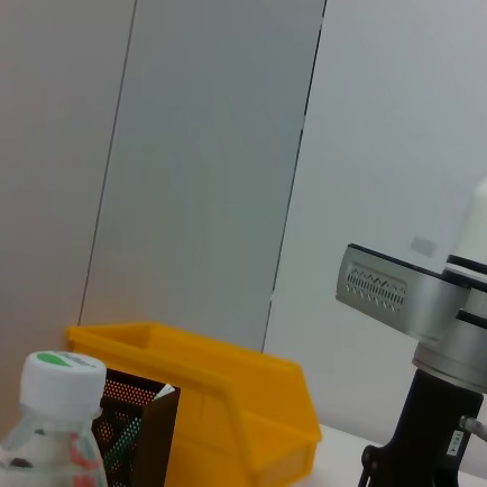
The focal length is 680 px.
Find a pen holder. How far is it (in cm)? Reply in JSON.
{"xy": [135, 426], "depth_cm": 47.0}
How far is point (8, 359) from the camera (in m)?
0.591
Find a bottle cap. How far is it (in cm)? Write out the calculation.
Pixel: (62, 382)
Edge pixels: (21, 378), (102, 392)
Size in pixels = sqrt((102 - 21)^2 + (392 - 378)^2) = 82 px
Actual size: about 3.0 cm
Depth = focal length * actual size / size in pixels = 680 * 3.0 / 82 = 24.9 cm
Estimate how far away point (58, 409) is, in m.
0.249
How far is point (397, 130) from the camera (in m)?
0.927
